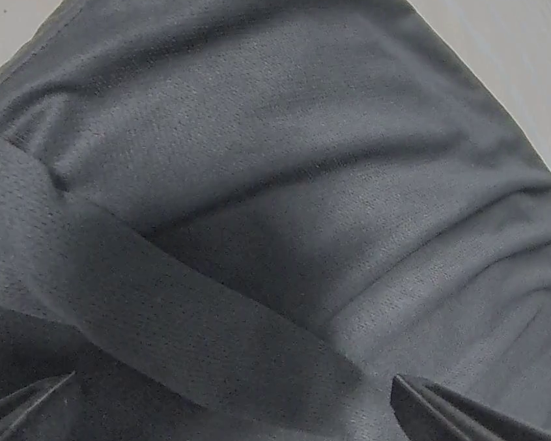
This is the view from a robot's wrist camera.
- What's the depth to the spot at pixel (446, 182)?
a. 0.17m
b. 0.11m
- a.
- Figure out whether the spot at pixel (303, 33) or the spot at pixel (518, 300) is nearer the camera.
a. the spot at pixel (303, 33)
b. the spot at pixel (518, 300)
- a.
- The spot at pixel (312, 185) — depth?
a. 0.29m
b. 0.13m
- b.
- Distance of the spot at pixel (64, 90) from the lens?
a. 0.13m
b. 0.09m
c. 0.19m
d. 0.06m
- b.
